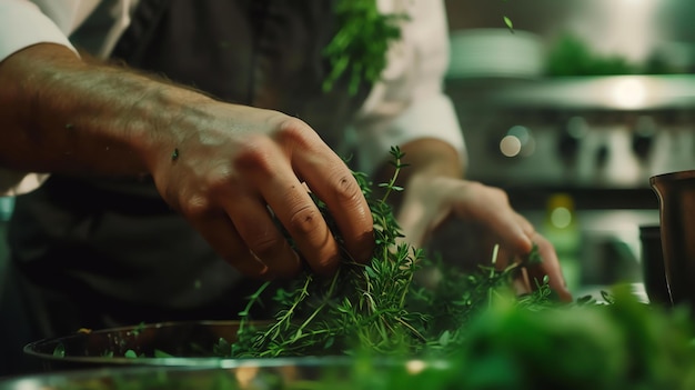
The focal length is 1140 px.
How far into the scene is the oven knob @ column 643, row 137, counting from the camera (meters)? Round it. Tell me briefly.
The camera is 1.4 m from the oven knob @ column 643, row 137.
